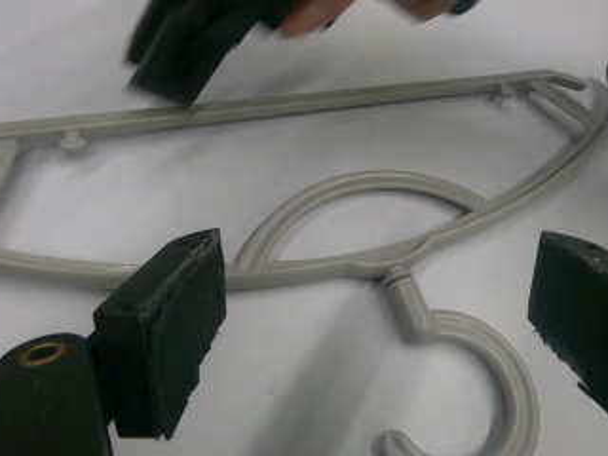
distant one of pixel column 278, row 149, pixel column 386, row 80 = pixel column 386, row 80
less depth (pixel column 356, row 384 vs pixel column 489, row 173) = pixel column 356, row 384
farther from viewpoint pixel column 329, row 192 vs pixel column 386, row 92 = pixel column 386, row 92
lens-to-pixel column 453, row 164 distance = 21.0 cm
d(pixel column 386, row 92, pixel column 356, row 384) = 16.2 cm
